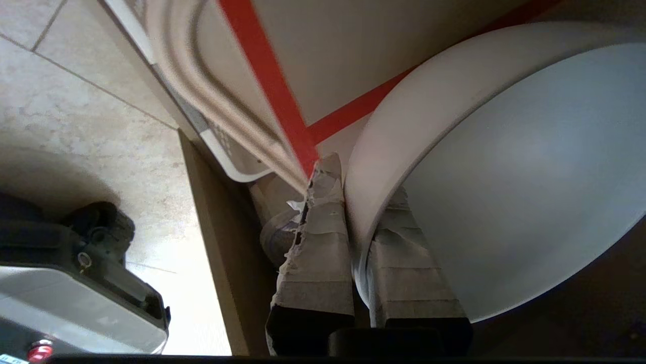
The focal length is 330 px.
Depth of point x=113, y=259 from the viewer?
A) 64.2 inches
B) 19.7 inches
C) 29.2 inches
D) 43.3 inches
B) 19.7 inches
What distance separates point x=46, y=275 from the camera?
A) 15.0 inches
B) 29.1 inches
A) 15.0 inches
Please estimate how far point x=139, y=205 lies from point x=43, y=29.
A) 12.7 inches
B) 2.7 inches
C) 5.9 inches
A) 12.7 inches
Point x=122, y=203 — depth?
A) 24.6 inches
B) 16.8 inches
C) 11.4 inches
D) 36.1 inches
A) 24.6 inches
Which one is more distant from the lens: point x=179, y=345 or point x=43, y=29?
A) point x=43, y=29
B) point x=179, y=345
B) point x=179, y=345
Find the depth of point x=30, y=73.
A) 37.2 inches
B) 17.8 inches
B) 17.8 inches
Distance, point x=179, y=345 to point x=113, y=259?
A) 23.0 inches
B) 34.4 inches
A) 23.0 inches
